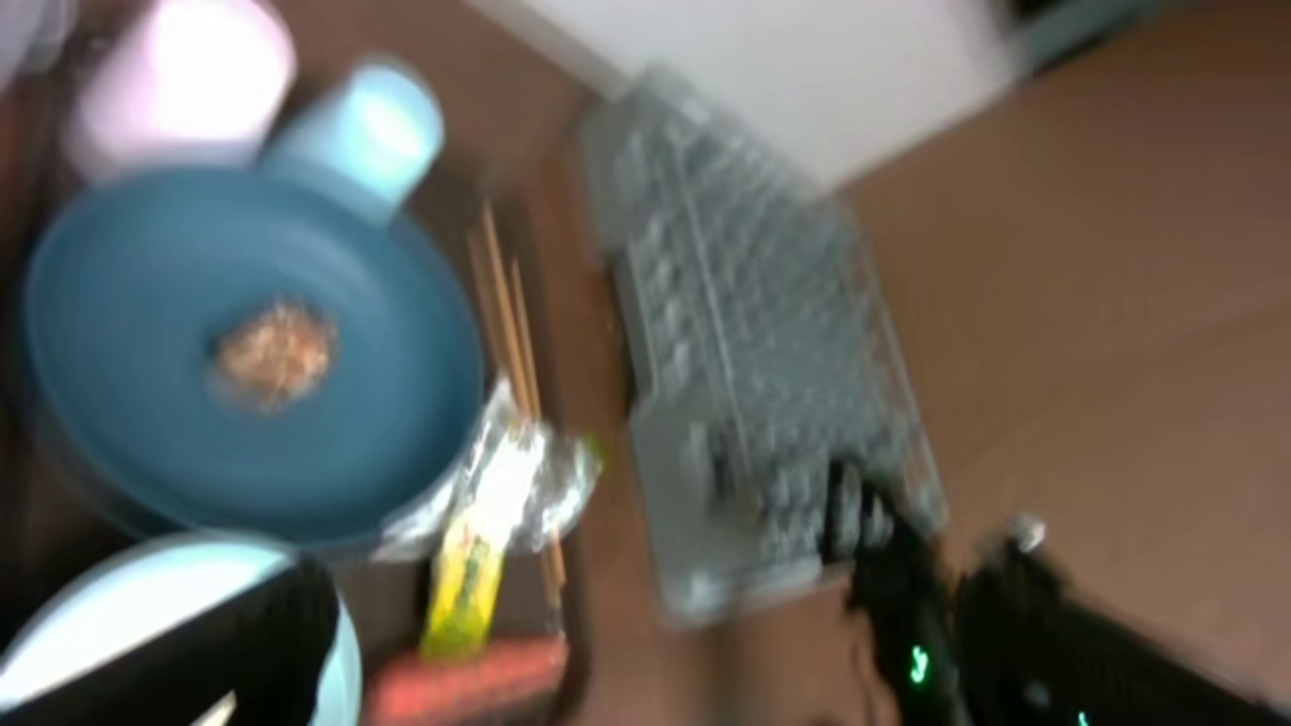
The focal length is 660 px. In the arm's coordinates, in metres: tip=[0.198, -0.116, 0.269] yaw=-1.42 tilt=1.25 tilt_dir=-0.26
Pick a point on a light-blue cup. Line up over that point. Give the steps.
Light-blue cup: at (356, 150)
Where the gripper would land: (74, 720)
Offset right in the image: about -0.004 m
Offset up in the image: about 0.268 m
Image right, in the arm's axes = (cos(yaw), sin(yaw)) = (cos(-1.42), sin(-1.42)) = (0.150, -0.989)
Image up, in the arm's axes = (-sin(yaw), cos(yaw)) = (0.989, 0.150)
Move = offset right * image right + offset up * image up = -0.004 * (0.150, -0.989) + 0.268 * (0.989, 0.150) = (0.264, 0.044) m
Target = tip + move = (0.198, -0.116) + (0.264, 0.044) = (0.462, -0.072) m
Length of the move = sqrt(0.264^2 + 0.044^2) = 0.268 m
Already lined up (within 0.02 m)? 0.268 >= 0.02, so no
